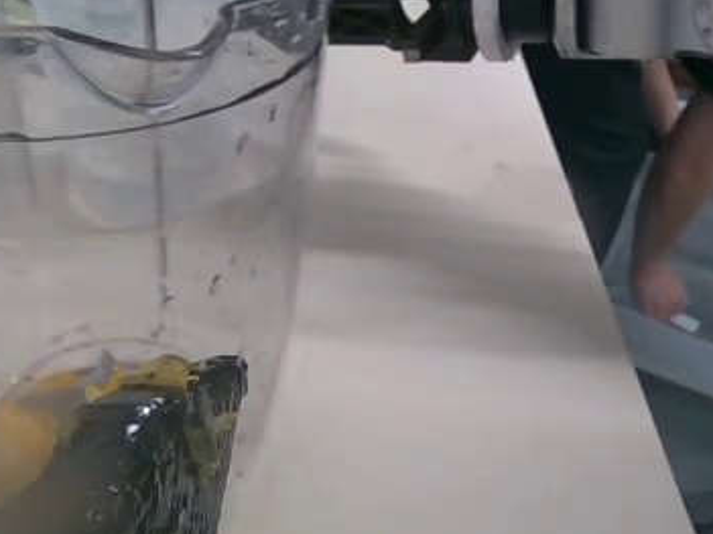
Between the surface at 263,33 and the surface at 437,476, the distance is 18.7 centimetres.
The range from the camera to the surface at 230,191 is 16.7 centimetres.
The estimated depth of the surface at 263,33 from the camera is 14.5 centimetres.
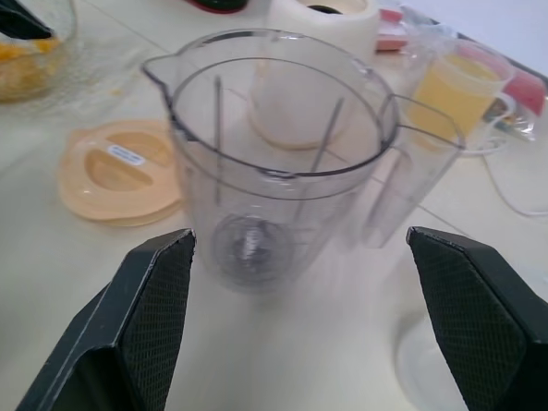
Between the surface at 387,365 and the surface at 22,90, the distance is 46.5 centimetres.
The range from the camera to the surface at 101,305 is 6.2 centimetres.
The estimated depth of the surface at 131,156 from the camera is 36.3 centimetres.
